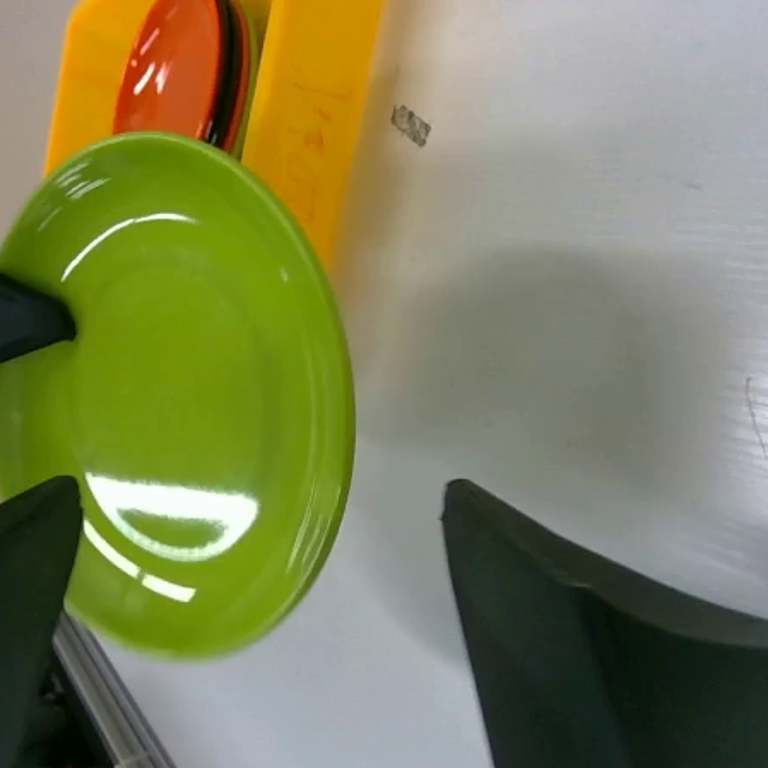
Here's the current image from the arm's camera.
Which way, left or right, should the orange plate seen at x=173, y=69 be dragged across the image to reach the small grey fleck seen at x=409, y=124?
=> right
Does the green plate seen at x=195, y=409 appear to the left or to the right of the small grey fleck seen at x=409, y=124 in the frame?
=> left
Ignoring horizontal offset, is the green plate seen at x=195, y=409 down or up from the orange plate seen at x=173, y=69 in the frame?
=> down
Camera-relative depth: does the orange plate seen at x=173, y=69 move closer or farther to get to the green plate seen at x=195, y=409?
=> closer
